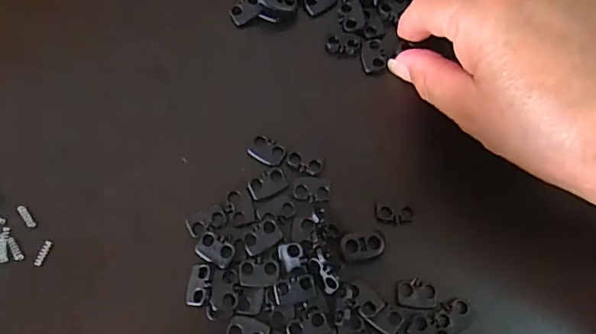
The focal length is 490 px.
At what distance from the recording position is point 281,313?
0.697ft

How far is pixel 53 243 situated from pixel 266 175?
102 millimetres

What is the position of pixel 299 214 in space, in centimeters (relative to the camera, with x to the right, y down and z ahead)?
(0.1, 2.2, 22.7)

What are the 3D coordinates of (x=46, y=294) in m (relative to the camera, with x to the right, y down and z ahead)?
(-0.111, 0.056, 0.214)

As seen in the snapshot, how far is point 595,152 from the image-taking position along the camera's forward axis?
16.1 centimetres

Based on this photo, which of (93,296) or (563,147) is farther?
(93,296)

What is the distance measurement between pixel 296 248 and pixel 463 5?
0.120m

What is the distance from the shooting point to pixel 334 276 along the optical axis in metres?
0.211

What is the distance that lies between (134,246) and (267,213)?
2.57 inches

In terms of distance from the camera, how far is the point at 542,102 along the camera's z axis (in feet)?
0.547

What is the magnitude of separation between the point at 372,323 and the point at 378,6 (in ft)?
0.534

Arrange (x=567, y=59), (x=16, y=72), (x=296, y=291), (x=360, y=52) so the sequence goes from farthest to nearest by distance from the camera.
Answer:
(x=16, y=72), (x=360, y=52), (x=296, y=291), (x=567, y=59)

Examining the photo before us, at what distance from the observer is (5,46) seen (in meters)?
0.327

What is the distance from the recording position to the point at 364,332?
0.210 metres

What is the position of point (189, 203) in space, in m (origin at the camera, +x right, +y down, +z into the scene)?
(-0.057, 0.019, 0.256)

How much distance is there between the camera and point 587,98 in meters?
0.159

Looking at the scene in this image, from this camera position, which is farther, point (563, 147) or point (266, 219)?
point (266, 219)

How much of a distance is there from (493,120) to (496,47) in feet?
0.090

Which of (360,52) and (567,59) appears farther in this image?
(360,52)

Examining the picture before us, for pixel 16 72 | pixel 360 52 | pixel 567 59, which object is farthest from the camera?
pixel 16 72

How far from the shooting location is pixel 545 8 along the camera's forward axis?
0.169m

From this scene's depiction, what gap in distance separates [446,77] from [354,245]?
0.084m

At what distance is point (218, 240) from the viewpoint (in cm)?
21.8
